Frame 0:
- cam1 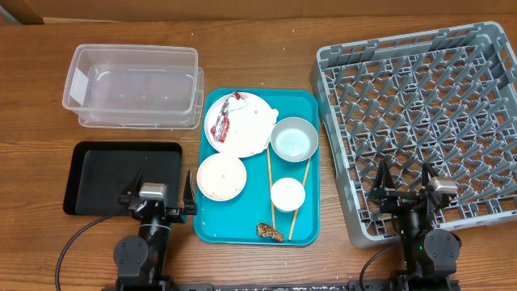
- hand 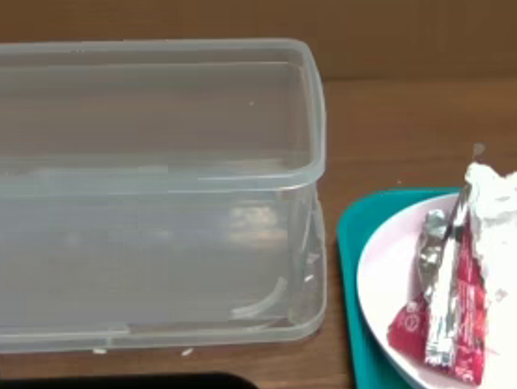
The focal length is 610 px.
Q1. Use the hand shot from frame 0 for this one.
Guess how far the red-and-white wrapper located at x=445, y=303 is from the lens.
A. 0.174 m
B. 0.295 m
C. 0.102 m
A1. B. 0.295 m

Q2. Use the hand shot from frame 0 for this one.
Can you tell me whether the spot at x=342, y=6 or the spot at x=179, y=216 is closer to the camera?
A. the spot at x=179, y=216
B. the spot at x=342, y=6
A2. A. the spot at x=179, y=216

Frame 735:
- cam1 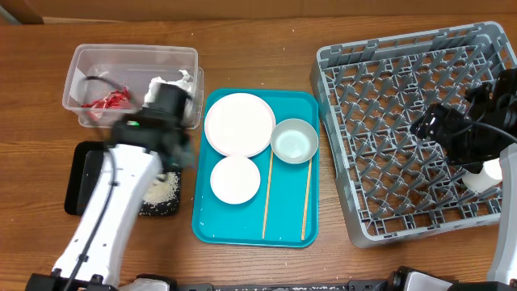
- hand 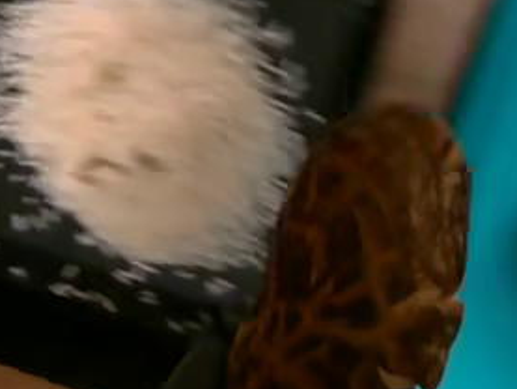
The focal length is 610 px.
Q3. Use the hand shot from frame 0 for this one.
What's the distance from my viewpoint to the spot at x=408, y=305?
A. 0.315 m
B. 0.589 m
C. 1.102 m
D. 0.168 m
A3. A. 0.315 m

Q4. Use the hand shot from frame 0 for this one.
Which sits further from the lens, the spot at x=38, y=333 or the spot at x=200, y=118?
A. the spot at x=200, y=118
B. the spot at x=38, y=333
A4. A. the spot at x=200, y=118

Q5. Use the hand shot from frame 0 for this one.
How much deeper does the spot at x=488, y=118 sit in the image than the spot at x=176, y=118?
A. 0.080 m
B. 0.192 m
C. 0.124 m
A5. A. 0.080 m

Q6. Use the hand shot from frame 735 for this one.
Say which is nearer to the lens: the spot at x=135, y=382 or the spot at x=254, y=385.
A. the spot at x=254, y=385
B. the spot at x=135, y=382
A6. A. the spot at x=254, y=385

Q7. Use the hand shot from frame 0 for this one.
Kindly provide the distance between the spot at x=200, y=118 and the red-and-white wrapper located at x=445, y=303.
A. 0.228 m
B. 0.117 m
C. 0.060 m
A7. A. 0.228 m

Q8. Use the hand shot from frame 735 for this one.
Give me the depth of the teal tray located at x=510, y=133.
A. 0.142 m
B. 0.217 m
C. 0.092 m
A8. B. 0.217 m

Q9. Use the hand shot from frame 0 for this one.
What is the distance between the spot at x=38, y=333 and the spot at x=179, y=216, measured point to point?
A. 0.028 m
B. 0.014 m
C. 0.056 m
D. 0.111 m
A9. D. 0.111 m

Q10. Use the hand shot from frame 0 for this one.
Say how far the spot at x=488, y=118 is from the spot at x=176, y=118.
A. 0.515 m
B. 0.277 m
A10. B. 0.277 m

